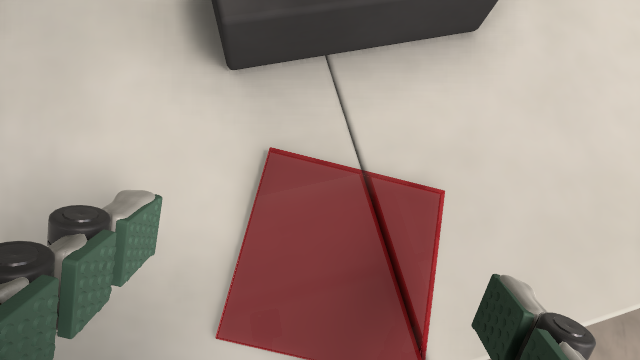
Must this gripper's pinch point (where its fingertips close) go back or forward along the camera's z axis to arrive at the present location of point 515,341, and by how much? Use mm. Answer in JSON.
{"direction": "back", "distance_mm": 20}

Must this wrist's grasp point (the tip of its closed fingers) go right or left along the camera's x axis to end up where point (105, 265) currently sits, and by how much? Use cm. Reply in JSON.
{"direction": "left", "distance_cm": 5.7}

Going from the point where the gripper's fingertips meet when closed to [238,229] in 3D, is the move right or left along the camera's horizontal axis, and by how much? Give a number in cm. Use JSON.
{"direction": "left", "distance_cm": 3.9}

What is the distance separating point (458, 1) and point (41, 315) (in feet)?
0.720

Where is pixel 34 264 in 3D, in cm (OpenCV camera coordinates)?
(-6.1, 1.8, 8.9)

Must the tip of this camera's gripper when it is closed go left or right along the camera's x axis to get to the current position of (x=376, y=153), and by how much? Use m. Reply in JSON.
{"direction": "right", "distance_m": 0.028}

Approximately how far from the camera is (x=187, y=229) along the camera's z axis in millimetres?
192

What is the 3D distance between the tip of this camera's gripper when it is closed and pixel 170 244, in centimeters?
8.1

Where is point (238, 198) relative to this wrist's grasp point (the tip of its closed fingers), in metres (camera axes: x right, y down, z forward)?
(-0.040, -0.020, 0.053)

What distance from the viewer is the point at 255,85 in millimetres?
221

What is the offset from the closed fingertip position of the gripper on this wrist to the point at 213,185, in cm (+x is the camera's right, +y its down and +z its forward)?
(-5.2, -2.6, 5.3)

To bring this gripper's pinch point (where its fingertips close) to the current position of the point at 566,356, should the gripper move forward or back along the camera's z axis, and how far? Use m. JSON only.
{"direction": "back", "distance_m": 0.040}

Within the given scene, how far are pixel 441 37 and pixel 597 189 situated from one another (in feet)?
0.395

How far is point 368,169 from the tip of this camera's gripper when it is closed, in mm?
78

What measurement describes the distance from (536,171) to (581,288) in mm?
62

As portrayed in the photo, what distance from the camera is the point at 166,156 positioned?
0.202m

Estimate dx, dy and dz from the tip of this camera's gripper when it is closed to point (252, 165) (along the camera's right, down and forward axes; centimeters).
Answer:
(-3.5, -3.6, 5.9)

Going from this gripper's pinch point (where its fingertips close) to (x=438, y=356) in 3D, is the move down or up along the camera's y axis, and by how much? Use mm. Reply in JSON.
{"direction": "down", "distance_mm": 50}

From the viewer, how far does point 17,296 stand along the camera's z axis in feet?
0.264

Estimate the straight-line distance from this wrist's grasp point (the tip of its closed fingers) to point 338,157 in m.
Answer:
0.078
